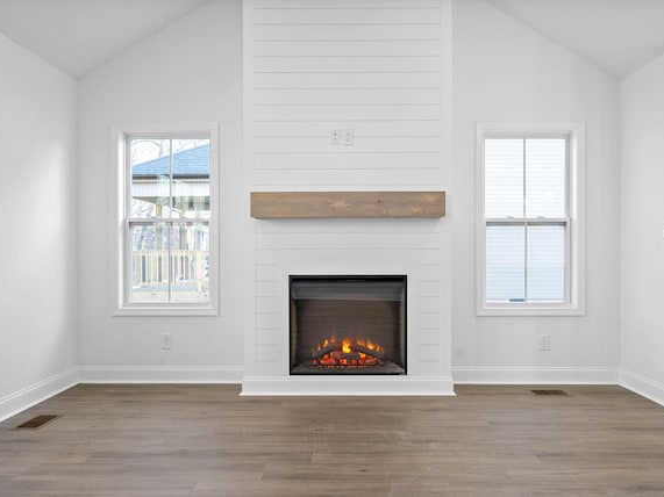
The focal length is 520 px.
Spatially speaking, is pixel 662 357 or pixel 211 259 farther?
pixel 211 259

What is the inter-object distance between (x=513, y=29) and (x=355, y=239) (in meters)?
2.23

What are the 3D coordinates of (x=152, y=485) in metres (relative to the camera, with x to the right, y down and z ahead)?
(-0.82, 1.09, 2.42)

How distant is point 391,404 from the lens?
3.65 m

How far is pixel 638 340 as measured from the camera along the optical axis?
3993 millimetres

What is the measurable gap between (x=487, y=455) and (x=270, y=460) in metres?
1.13

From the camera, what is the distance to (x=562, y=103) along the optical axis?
14.1 ft

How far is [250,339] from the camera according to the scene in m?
3.96

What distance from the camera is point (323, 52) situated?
394 centimetres

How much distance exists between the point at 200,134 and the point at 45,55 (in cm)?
123

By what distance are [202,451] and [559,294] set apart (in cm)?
316

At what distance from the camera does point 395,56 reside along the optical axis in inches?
155

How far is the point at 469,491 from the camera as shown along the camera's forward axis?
2320mm

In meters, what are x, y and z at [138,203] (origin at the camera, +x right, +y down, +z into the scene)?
(-1.66, -0.39, 4.56)

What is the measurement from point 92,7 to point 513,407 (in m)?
4.08

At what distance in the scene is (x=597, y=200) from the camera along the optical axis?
14.1ft

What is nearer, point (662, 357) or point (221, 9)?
point (662, 357)

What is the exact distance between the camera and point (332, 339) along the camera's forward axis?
4.03m

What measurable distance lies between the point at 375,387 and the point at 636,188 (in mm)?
2552

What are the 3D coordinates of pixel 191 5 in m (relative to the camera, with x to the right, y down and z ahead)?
(-1.15, -2.00, 4.32)
